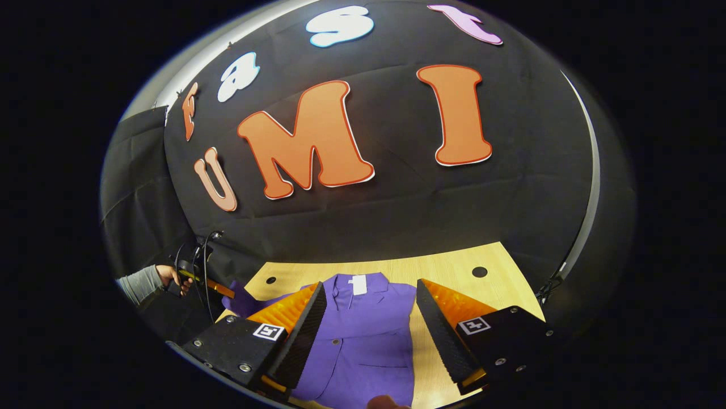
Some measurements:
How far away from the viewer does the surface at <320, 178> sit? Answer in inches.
Around 18.3 in.
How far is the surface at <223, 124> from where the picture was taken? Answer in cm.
Around 38.7 cm.
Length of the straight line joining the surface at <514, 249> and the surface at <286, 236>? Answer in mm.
Around 947 mm.
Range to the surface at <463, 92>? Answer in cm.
Around 29.0 cm.
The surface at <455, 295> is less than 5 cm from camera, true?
No.
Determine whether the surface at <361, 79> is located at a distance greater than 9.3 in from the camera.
Yes.
